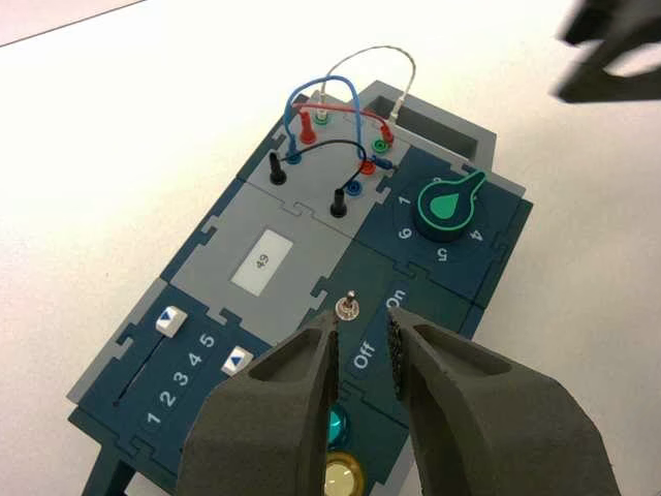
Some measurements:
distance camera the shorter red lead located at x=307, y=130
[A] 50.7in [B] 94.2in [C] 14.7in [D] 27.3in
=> [C]
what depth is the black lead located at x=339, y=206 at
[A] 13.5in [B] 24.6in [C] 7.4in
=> [A]
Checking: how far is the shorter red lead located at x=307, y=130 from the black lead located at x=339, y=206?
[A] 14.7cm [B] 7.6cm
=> [B]
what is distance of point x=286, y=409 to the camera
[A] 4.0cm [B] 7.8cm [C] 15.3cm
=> [B]
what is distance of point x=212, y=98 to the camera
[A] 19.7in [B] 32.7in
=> [A]
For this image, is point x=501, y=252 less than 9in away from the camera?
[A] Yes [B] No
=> [B]
